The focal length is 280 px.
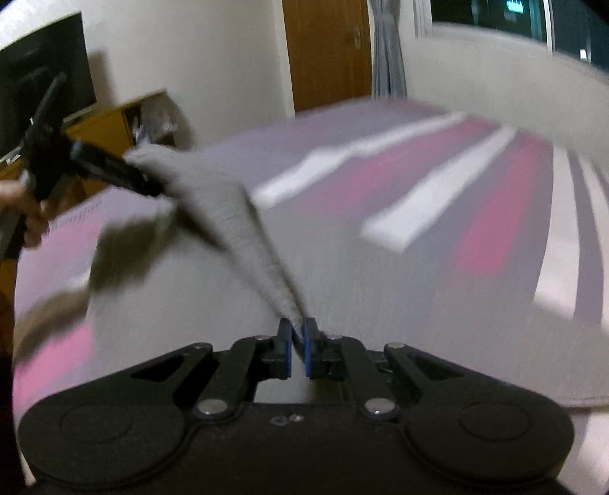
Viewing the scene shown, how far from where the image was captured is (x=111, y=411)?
4.6cm

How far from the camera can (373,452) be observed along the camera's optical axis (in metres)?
0.042

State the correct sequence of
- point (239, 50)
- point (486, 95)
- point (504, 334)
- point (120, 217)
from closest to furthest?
point (504, 334) → point (120, 217) → point (486, 95) → point (239, 50)

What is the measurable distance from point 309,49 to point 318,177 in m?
2.034

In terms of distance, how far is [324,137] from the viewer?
1.813 ft

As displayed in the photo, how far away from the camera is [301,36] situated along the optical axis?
1.683 m

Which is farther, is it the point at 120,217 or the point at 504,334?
the point at 120,217

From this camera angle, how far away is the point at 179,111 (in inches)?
67.25

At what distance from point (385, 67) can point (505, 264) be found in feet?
5.592

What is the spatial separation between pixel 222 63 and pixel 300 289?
2.203 m

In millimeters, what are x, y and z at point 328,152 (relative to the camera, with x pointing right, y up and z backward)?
(57, 201, -485)

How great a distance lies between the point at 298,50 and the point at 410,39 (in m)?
0.938

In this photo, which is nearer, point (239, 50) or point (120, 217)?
point (120, 217)

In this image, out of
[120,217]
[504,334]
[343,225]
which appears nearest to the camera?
[504,334]

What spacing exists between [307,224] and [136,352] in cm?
22.1

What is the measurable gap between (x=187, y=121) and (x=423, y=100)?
5.540 feet

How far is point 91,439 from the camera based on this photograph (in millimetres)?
36

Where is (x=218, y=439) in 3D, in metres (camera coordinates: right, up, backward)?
(-0.016, -0.035, -0.045)

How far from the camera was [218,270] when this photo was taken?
236 mm

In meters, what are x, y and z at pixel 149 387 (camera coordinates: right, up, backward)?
(-0.038, -0.032, -0.058)

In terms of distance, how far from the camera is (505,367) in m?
0.159

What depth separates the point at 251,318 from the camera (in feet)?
0.638
